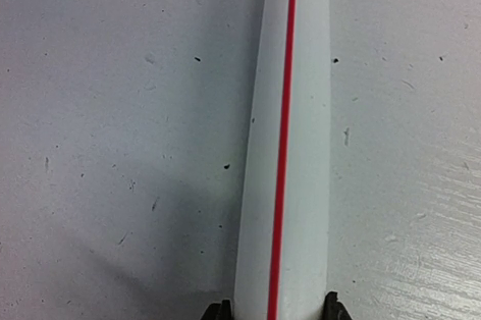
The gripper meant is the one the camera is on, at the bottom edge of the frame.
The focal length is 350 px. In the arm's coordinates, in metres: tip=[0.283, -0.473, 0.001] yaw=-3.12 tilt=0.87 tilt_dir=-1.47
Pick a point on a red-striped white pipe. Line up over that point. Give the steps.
Red-striped white pipe: at (280, 285)
Spot straight below the gripper: (278, 315)
Gap right in the image ≈ 0.001 m
Gap up in the image ≈ 0.009 m
Image right, in the arm's axes = (cos(yaw), sin(yaw)) = (cos(-3.12), sin(-3.12)) = (-1.000, -0.022)
Image up, in the arm's axes = (-sin(yaw), cos(yaw)) = (0.022, -1.000)
Move = gap right · image right + gap up · image up = 0.001 · (-1.000, -0.022) + 0.009 · (0.022, -1.000) = (-0.001, -0.009) m
Goal = tip + move = (0.283, -0.473) + (-0.001, -0.009) = (0.282, -0.482) m
Length of the move = √((-0.001)² + (-0.009)²) = 0.009 m
Already lined up (within 0.02 m)? 0.009 < 0.02, so yes
